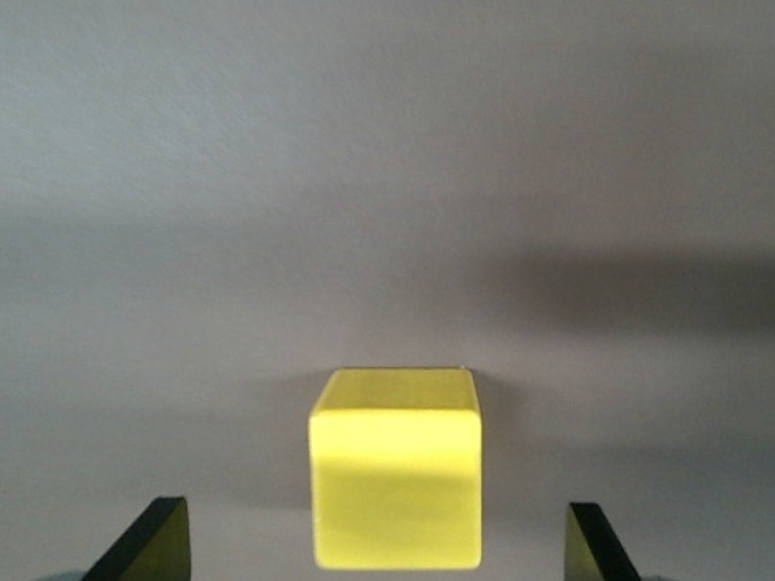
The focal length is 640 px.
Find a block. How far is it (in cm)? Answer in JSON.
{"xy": [397, 468], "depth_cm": 18.1}
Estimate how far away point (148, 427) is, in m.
0.24
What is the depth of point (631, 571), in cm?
11.8
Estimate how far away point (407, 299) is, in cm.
22.9
